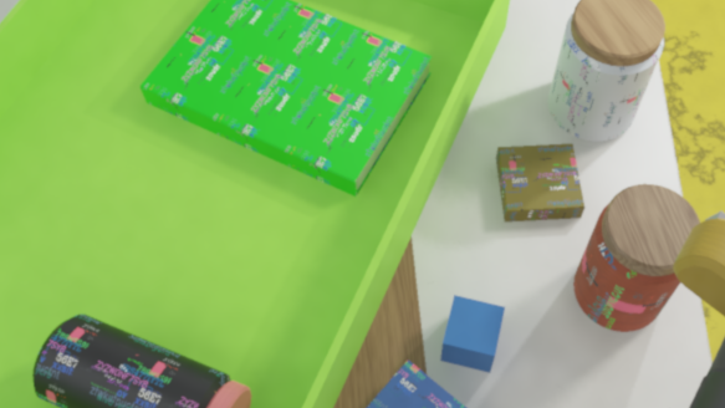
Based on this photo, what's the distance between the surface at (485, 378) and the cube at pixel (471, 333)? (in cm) about 4.8 centimetres
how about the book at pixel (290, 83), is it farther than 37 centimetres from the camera yes
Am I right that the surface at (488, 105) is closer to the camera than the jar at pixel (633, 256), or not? no
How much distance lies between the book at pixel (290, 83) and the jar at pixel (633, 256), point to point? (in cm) about 35.2 centimetres
